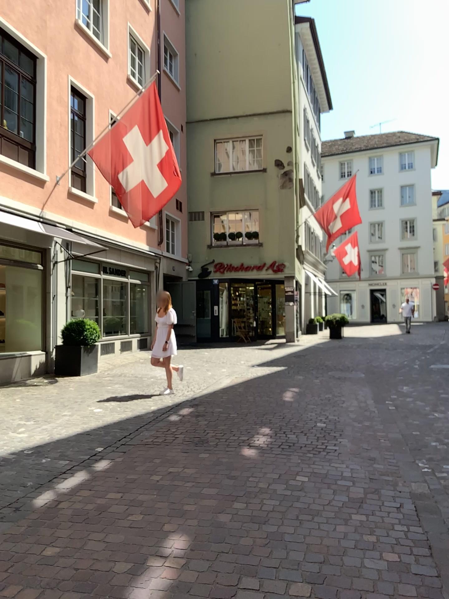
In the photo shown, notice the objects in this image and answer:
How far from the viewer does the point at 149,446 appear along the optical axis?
488cm

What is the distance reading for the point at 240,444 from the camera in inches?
188

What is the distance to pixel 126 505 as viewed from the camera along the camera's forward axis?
3.51 m

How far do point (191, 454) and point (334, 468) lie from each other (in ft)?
4.22

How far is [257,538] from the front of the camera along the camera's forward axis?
297 cm

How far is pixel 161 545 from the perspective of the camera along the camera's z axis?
288 centimetres

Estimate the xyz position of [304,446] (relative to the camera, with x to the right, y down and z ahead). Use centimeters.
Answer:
(72, 137, 463)

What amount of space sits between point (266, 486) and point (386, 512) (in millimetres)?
871

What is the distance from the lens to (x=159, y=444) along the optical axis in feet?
16.2

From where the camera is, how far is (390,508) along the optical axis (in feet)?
11.4

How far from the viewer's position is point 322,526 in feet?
10.4

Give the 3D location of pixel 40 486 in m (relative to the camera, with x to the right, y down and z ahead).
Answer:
(-1.45, 1.48, 3.94)

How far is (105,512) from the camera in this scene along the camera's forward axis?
133 inches

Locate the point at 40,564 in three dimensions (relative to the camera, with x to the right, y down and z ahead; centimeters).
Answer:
(-100, 143, 270)
